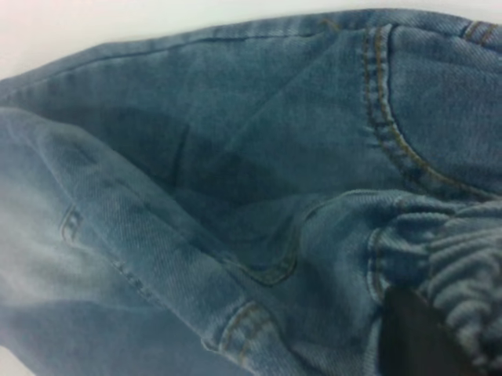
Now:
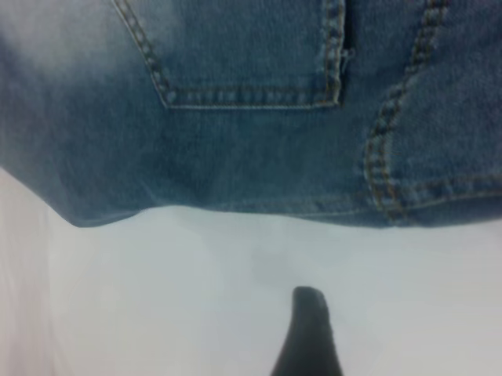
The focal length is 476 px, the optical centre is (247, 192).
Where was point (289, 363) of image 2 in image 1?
on the gripper
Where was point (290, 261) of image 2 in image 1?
out of view
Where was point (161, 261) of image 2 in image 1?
out of view
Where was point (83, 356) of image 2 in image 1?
out of view
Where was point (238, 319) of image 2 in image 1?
out of view
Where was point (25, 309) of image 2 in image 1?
out of view
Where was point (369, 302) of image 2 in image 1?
out of view
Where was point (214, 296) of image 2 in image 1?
out of view
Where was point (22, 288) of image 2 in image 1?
out of view
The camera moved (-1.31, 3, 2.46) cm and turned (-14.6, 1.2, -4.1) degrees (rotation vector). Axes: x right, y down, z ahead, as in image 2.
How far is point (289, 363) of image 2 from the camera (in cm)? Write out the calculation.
Same point in image 1: it moves with the camera, so can't triangulate
Depth by eye ≈ 8.8 cm
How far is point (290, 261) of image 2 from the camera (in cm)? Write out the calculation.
Same point in image 1: out of view, so can't triangulate
Depth by eye ≈ 29.4 cm
